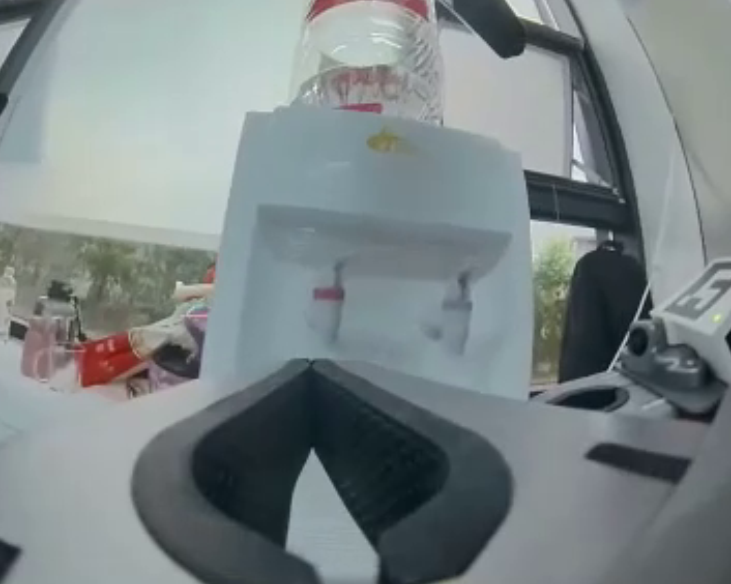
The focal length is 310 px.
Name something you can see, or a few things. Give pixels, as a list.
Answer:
- clear bottle (369, 23)

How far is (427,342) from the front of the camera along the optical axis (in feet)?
1.03

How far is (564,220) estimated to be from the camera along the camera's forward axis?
3.427 ft

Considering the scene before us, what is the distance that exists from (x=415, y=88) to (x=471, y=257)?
231 mm

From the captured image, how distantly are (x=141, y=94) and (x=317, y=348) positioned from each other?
1129mm

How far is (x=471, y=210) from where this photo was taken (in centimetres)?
28.8

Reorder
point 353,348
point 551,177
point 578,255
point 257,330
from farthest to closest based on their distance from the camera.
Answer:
point 578,255 > point 551,177 > point 353,348 > point 257,330

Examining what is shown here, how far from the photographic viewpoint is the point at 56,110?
0.68 metres

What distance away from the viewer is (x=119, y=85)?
0.74 metres

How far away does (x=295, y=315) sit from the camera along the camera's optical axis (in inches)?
11.13

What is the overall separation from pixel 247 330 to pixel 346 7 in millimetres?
438

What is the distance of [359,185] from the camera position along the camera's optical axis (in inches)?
10.34

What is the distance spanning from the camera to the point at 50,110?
0.67 m

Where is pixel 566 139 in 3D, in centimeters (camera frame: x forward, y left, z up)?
(119.2, -91.9, 61.3)

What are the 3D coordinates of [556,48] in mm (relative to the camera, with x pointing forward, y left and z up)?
(1102, -961, 1056)

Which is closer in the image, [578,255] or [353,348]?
[353,348]

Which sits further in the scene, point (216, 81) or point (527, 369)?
point (216, 81)

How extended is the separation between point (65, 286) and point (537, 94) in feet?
6.11
